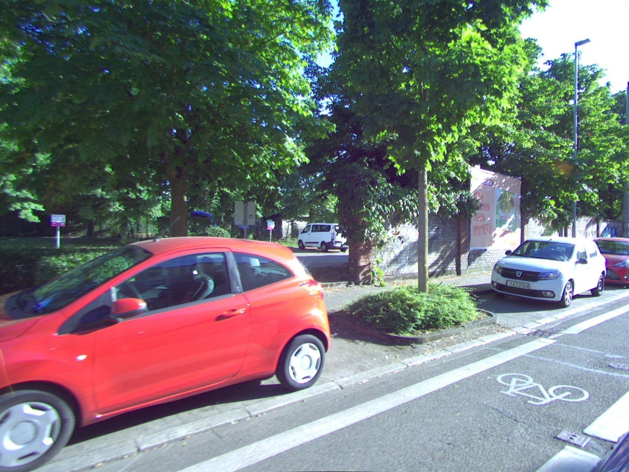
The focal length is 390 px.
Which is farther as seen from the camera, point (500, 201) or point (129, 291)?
point (500, 201)

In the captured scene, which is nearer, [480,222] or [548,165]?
[480,222]

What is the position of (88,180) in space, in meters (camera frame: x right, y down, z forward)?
(-4.46, -1.06, 7.95)

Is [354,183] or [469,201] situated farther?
[469,201]

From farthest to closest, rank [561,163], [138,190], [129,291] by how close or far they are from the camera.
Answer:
[561,163]
[138,190]
[129,291]

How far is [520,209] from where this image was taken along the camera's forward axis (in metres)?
14.9

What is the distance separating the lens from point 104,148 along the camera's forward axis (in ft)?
22.2

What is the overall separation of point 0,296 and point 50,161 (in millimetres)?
4216

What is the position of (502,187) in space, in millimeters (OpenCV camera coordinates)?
(6970, -1728, 14090)

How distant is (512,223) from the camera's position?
1455 cm

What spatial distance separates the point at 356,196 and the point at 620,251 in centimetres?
942

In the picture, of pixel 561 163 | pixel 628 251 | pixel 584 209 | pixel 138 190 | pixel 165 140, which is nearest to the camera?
pixel 165 140

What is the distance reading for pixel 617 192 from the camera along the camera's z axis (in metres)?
24.0

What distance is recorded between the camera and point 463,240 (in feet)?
41.0

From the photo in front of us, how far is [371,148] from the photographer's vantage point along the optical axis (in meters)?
10.5

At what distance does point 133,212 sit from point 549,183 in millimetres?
22590

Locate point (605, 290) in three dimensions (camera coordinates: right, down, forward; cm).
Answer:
(831, 150, 1075)

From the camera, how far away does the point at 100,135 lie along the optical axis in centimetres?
599

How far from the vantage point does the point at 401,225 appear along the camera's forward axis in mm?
10708

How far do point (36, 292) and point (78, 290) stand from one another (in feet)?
1.36

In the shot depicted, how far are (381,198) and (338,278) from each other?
88.4 inches

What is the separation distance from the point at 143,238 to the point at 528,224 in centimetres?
1519

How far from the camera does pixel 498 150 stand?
626 inches
